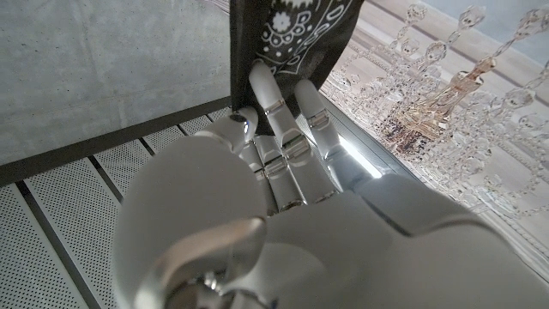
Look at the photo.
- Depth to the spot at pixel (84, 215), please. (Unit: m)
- Roughly 0.701 metres
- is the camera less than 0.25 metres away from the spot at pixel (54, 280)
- Nope
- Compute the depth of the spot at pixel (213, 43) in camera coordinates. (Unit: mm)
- Roughly 995 millimetres
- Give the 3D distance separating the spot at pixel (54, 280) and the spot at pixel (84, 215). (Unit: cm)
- Roughly 18.9 centimetres
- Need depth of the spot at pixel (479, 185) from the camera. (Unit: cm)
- Roughly 29.2 centimetres
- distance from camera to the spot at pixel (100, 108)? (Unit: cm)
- Roughly 79.8 centimetres
